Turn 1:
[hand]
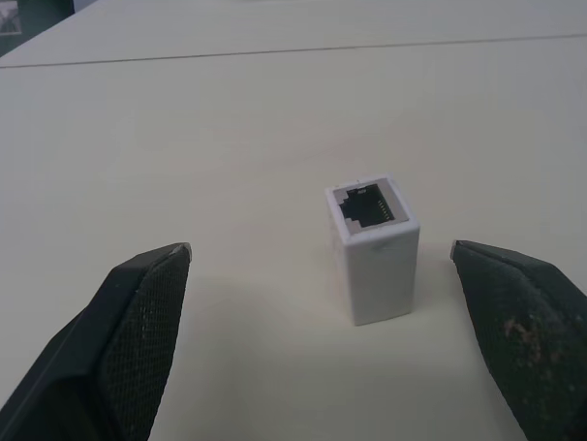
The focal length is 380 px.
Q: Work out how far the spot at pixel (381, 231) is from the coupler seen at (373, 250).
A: 0.2 inches.
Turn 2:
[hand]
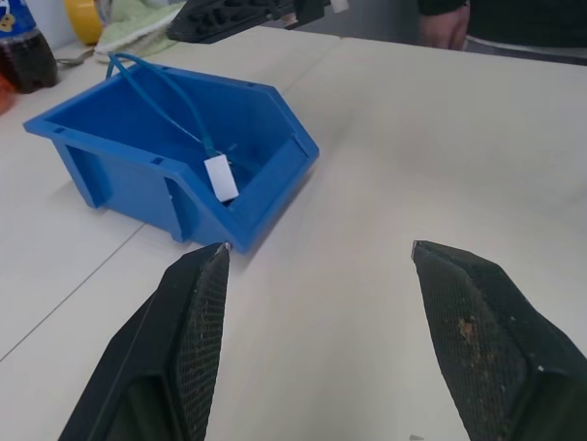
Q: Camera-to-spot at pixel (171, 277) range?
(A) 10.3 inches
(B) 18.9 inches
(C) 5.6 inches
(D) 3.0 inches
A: (D) 3.0 inches
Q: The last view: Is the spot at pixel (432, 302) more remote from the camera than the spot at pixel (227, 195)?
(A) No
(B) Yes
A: (A) No
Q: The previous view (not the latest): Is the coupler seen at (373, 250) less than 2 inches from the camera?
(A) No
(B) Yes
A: (A) No
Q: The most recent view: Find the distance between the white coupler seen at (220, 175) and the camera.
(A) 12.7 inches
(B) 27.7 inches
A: (A) 12.7 inches
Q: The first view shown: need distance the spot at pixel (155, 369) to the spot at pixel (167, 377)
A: 0.3 inches.
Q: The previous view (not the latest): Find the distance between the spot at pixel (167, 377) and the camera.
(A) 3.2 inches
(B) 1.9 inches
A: (A) 3.2 inches
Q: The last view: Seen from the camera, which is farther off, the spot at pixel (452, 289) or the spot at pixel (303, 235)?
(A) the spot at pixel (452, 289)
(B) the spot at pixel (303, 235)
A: (B) the spot at pixel (303, 235)
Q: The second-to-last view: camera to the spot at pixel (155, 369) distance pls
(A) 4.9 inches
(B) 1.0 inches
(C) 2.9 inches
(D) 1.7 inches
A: (C) 2.9 inches
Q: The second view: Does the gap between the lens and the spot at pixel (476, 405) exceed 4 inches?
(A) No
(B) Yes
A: (A) No
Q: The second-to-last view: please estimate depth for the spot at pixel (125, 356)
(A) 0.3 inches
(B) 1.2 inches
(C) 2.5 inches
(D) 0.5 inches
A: (C) 2.5 inches
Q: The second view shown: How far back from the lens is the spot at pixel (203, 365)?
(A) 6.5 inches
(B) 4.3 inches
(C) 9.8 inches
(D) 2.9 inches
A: (D) 2.9 inches
